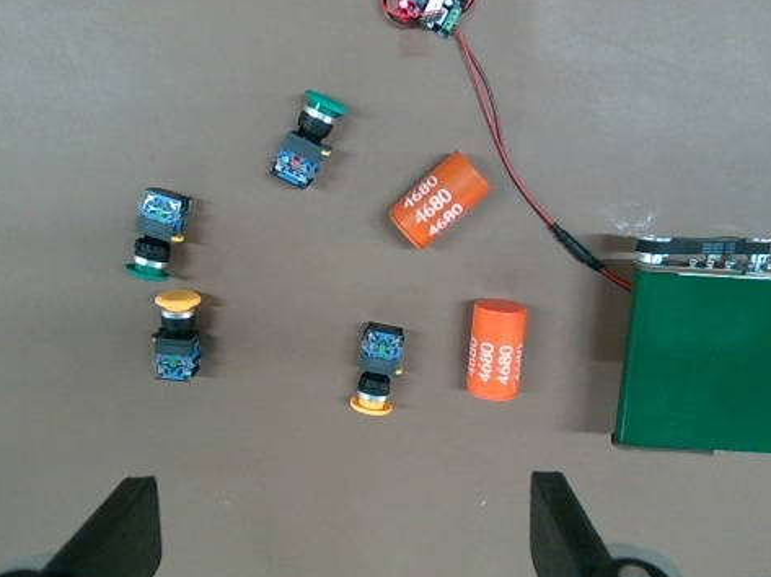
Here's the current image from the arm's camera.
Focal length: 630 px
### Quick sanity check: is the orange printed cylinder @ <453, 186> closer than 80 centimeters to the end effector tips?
Yes

